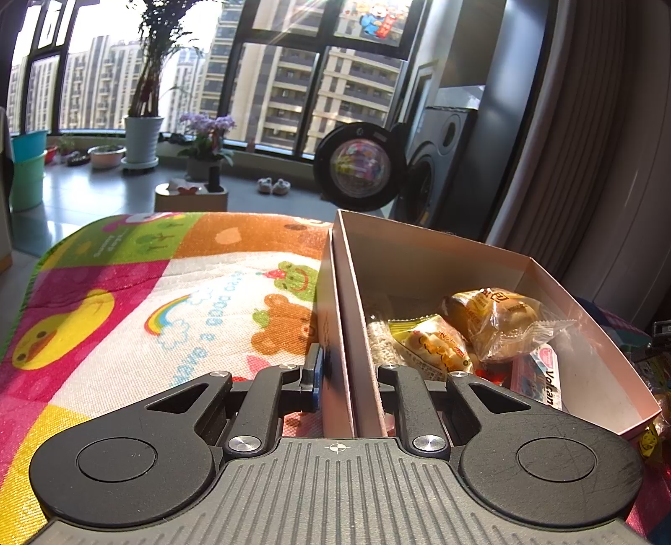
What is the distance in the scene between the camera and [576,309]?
0.196 meters

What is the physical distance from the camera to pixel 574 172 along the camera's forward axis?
2.134 ft

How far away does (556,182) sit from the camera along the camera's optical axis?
66.9cm

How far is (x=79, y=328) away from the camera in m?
0.195

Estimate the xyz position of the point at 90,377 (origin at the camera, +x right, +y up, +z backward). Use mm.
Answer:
(-141, -57, -132)

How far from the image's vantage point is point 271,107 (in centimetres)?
216.9

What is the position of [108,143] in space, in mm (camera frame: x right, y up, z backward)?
(-1981, 1170, -1996)

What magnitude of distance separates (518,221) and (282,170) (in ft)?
6.398

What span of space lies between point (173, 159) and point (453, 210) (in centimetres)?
209.5

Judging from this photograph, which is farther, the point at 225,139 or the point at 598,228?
the point at 225,139

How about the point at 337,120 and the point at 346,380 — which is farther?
the point at 337,120

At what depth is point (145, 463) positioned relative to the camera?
0.155ft

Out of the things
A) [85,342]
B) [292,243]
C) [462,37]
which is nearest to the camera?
[85,342]

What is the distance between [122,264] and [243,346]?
7.92 inches

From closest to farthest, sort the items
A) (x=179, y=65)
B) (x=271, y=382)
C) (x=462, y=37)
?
(x=271, y=382) → (x=462, y=37) → (x=179, y=65)

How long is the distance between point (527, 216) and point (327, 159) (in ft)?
3.736

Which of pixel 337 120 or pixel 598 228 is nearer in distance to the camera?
pixel 598 228

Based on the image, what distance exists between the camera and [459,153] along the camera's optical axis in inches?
41.34

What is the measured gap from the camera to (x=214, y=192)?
0.931m

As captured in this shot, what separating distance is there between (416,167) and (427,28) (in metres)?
1.256

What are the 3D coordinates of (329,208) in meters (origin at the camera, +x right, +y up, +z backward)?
(-0.053, 0.465, -2.064)

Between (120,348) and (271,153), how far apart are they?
2.443 metres

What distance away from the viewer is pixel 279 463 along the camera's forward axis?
0.053m
